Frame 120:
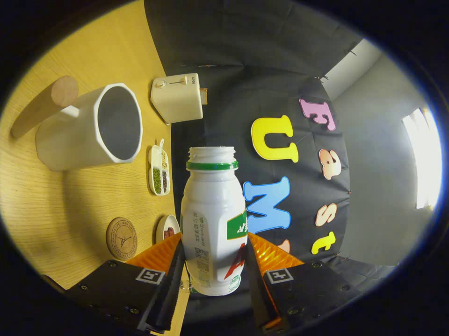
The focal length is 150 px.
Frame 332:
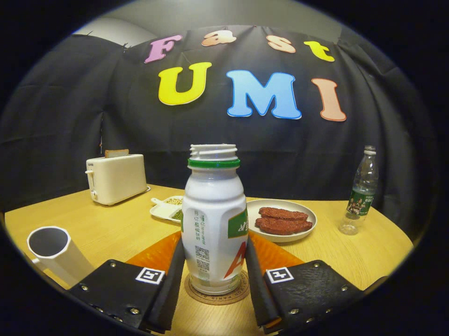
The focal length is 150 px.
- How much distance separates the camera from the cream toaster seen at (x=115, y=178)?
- From where the picture was taken, the cream toaster seen at (x=115, y=178) is about 424 mm away.
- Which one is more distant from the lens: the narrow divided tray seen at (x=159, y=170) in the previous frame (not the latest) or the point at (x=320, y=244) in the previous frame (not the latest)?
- Looking at the narrow divided tray seen at (x=159, y=170) in the previous frame (not the latest) and the point at (x=320, y=244) in the previous frame (not the latest), the one further back is the point at (x=320, y=244) in the previous frame (not the latest).
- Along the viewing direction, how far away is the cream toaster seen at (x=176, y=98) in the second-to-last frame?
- The cream toaster seen at (x=176, y=98) in the second-to-last frame appears at a camera distance of 436 mm.
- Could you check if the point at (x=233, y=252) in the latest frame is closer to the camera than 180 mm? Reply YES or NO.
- YES
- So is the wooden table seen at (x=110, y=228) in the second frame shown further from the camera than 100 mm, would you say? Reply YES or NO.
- YES
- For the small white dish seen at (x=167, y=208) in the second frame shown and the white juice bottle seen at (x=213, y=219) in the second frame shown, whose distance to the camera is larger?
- Ranking the small white dish seen at (x=167, y=208) in the second frame shown and the white juice bottle seen at (x=213, y=219) in the second frame shown by depth, the farther comes out as the small white dish.
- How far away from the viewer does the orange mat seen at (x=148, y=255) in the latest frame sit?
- By my estimate, the orange mat seen at (x=148, y=255) in the latest frame is 83 mm from the camera.
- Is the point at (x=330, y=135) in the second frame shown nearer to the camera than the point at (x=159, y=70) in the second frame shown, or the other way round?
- Measured from the camera, the closer of the point at (x=159, y=70) in the second frame shown and the point at (x=330, y=135) in the second frame shown is the point at (x=330, y=135) in the second frame shown.
